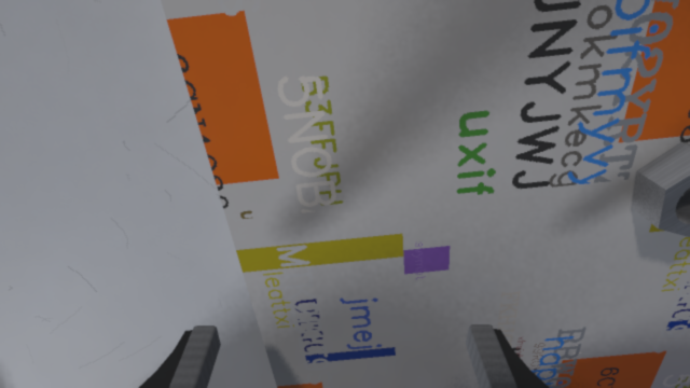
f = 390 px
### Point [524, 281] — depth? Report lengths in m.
0.116 meters

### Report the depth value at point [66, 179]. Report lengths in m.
0.110 meters

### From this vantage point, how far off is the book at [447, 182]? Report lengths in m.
0.099 meters

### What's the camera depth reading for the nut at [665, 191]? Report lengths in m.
0.090 meters

